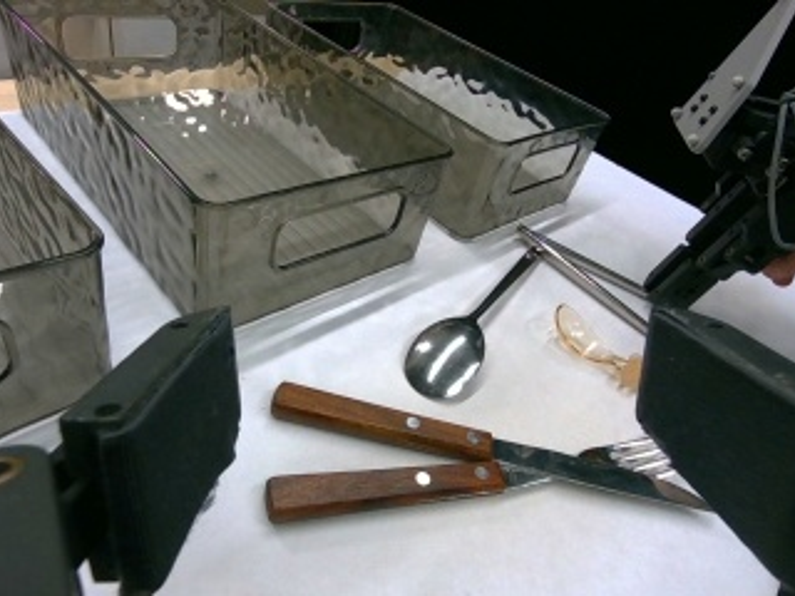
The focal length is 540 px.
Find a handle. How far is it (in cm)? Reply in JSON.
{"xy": [334, 492], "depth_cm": 20.5}
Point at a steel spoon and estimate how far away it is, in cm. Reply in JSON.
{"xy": [445, 351], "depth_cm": 27.8}
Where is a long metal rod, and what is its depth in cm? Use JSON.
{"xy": [577, 276], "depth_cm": 38.0}
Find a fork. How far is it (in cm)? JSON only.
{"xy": [637, 453], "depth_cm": 26.7}
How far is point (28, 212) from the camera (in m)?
0.229
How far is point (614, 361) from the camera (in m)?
0.311
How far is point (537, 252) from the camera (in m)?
0.381
